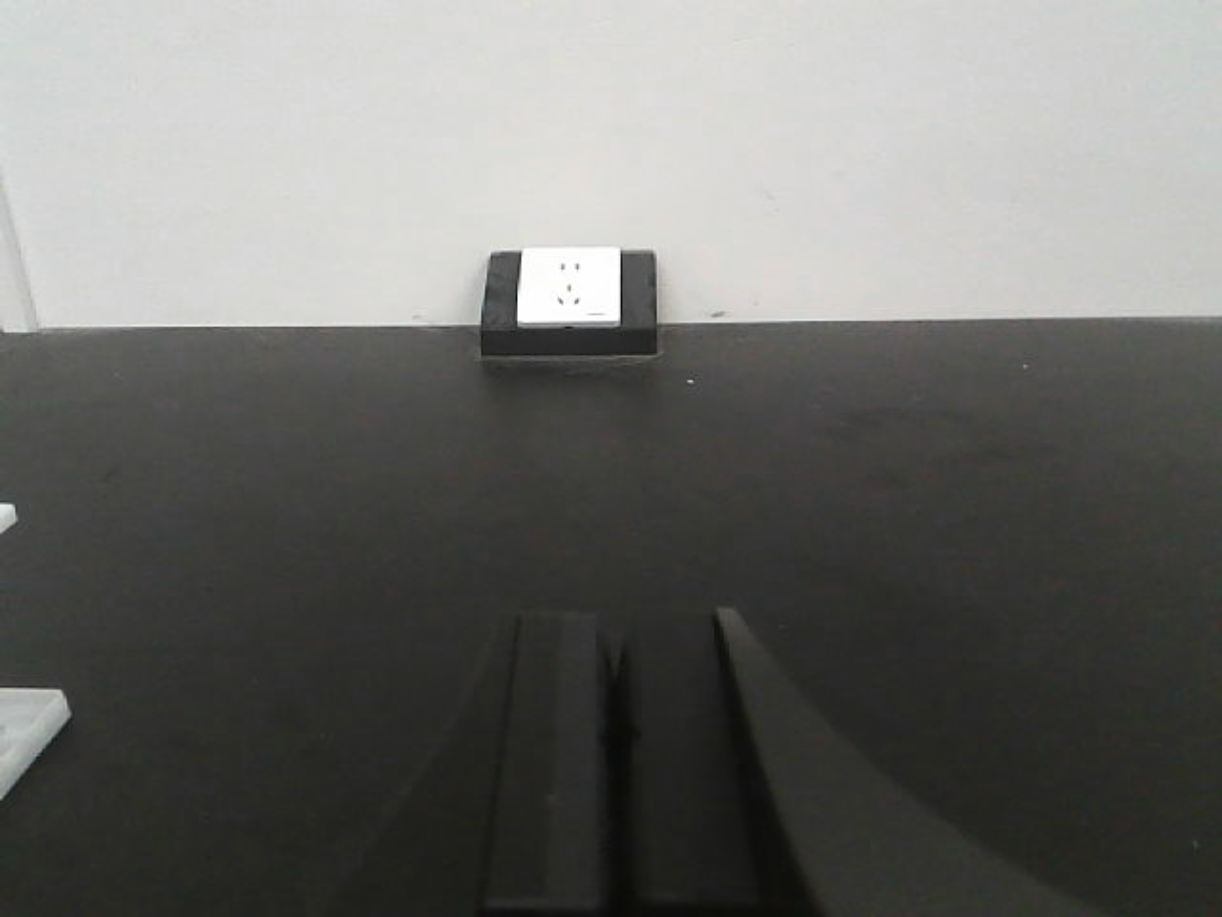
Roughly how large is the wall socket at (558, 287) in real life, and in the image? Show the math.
Physical size ≈ 8.5 cm
Edge pixels: (518, 287), (619, 287)
Apparent size = 619 - 518 = 101 px
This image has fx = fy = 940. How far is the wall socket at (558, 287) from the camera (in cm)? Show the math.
Depth = focal length · physical size / apparent size = 940 · 8.5 / 101 = 79.1 cm
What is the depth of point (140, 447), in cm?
62.7
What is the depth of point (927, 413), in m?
0.651
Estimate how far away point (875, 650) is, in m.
0.413
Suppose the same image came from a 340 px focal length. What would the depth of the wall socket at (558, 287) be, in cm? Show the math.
Depth = focal length · physical size / apparent size = 340 · 8.5 / 101 = 28.6 cm
